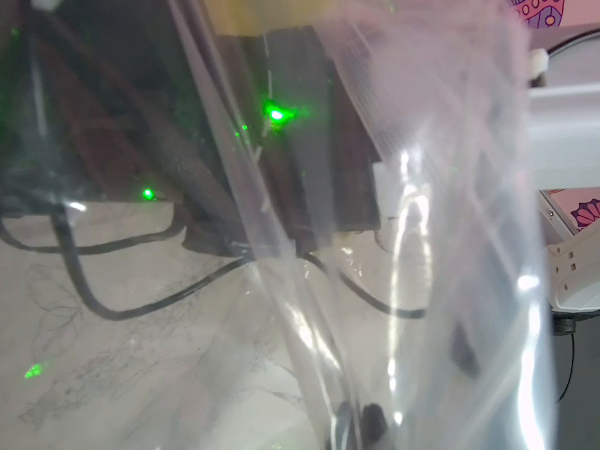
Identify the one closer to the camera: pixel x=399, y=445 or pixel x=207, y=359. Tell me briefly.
Closer: pixel x=399, y=445

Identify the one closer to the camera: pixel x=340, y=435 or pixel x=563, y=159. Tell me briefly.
Closer: pixel x=340, y=435

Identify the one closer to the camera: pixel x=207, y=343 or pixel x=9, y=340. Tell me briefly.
Closer: pixel x=9, y=340

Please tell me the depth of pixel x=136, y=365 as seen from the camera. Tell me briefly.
314 mm, roughly.

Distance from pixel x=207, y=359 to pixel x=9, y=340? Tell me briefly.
About 128 mm.

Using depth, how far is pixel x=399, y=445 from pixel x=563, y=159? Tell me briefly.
112 mm

